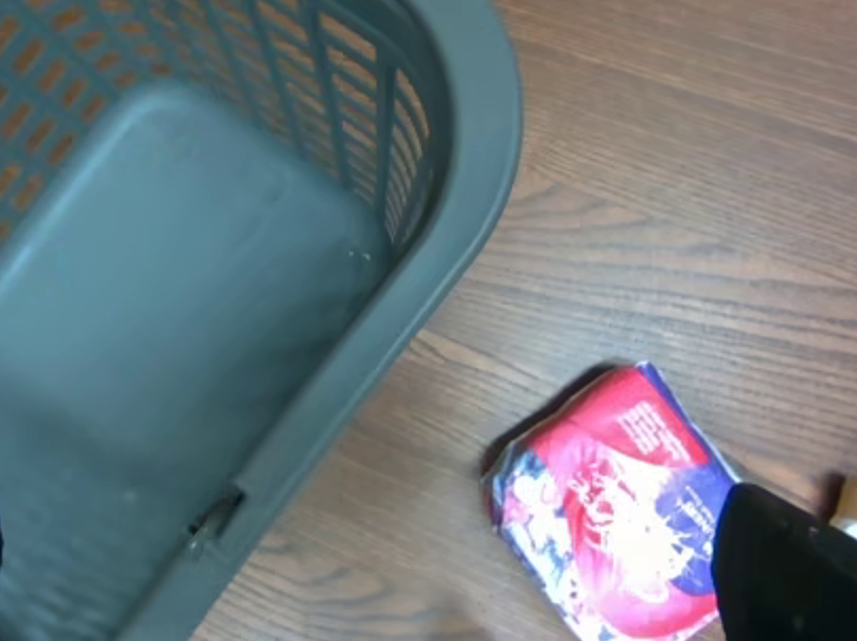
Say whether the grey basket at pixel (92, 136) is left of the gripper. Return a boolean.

true

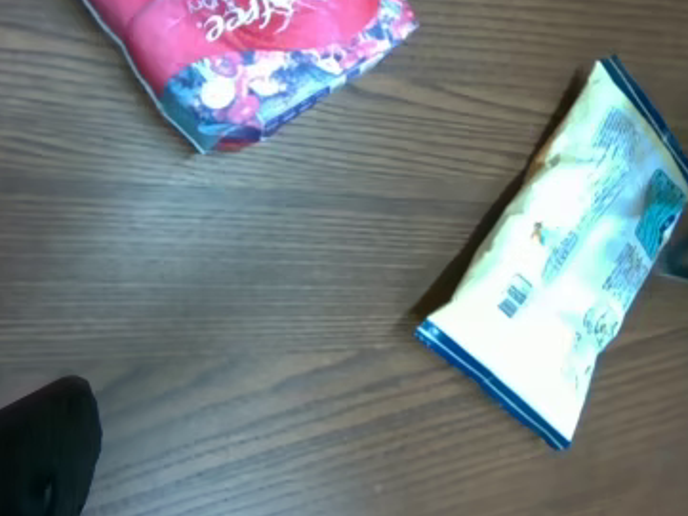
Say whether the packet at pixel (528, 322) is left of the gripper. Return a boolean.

false

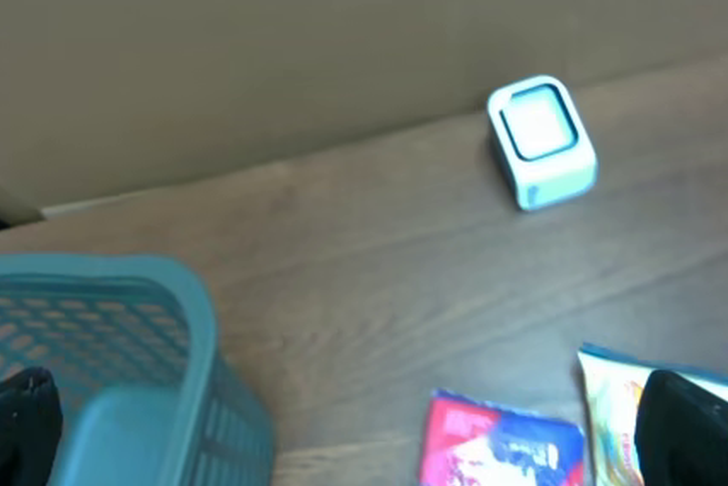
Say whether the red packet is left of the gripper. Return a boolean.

false

